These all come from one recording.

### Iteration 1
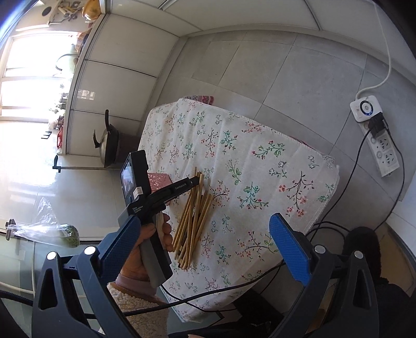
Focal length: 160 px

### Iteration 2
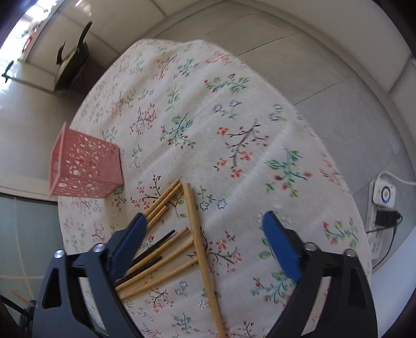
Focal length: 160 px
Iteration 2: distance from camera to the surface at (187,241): 15 cm.
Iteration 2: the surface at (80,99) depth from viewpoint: 65 cm.
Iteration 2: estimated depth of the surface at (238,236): 14 cm.
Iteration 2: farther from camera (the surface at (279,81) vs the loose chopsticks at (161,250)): The surface at (279,81).
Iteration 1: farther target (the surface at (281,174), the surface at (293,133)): The surface at (293,133).
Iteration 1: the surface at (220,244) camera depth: 29 cm.
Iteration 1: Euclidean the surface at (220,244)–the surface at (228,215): 6 cm.
